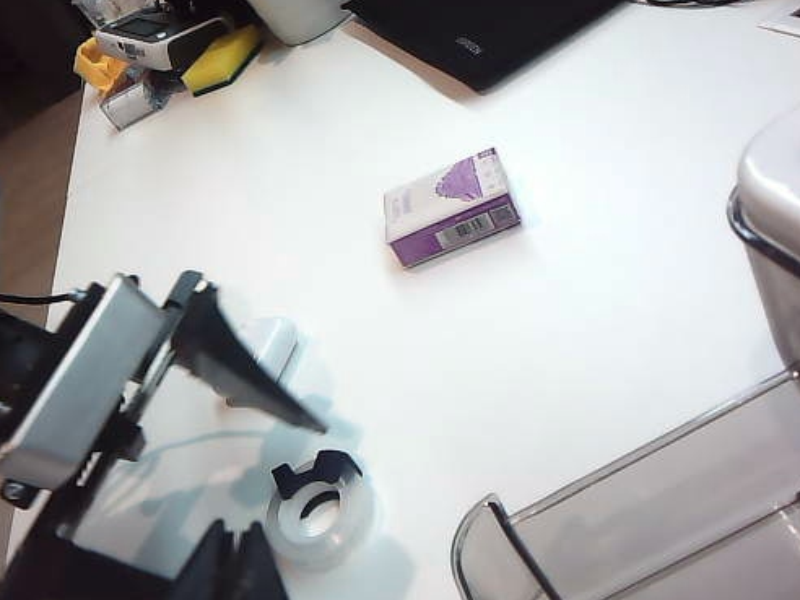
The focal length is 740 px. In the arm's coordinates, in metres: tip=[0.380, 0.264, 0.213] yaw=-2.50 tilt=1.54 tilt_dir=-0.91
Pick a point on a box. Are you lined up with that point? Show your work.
Box: at (456, 205)
Where the gripper would land if lowered vertically: below the image
Error right in the image ≈ 0.024 m
Error up in the image ≈ 0.306 m
Image right, in the arm's axes = (cos(yaw), sin(yaw)) = (cos(-2.50), sin(-2.50)) = (-0.801, -0.598)
Image up, in the arm's axes = (-sin(yaw), cos(yaw)) = (0.598, -0.801)
Move = error right × image right + error up × image up = 0.024 × (-0.801, -0.598) + 0.306 × (0.598, -0.801) = (0.164, -0.259) m
Target = tip + move = (0.380, 0.264) + (0.164, -0.259) = (0.544, 0.005) m
Distance to move = √(0.164² + (-0.259)²) = 0.307 m
Lined up (within 0.02 m)? 0.307 ≥ 0.02, so no
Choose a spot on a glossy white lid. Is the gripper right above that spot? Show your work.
Glossy white lid: at (778, 173)
Where the gripper would land if lowered vertically: below the image
Error right in the image ≈ 0.093 m
Error up in the image ≈ 0.065 m
Image right, in the arm's axes = (cos(yaw), sin(yaw)) = (cos(-2.50), sin(-2.50)) = (-0.801, -0.598)
Image up, in the arm's axes = (-sin(yaw), cos(yaw)) = (0.598, -0.801)
Move = error right × image right + error up × image up = 0.093 × (-0.801, -0.598) + 0.065 × (0.598, -0.801) = (-0.036, -0.108) m
Target = tip + move = (0.380, 0.264) + (-0.036, -0.108) = (0.344, 0.156) m
Distance to move = √((-0.036)² + (-0.108)²) = 0.114 m
Lined up (within 0.02 m)? 0.114 ≥ 0.02, so no
